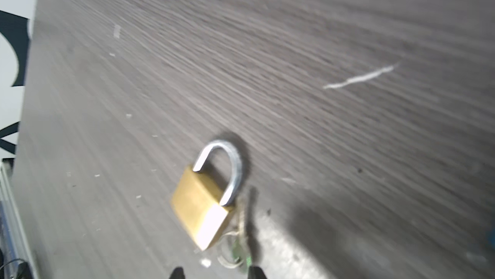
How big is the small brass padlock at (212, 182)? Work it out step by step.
Real span ≈ 5.3 cm
Opposite edges: (188, 233), (231, 143)
Apparent span = √((231 − 188)² + (233 − 143)²) = 100 px
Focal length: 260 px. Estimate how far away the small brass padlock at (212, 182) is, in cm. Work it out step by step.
Distance from the camera = focal length × real span / apparent span = 260 × 5.3 / 100 = 13.8 cm
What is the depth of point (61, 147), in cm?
29.3
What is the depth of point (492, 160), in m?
0.073
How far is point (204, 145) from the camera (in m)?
0.147
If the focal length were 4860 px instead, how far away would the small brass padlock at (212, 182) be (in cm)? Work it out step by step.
Distance from the camera = focal length × real span / apparent span = 4860 × 5.3 / 100 = 257.6 cm
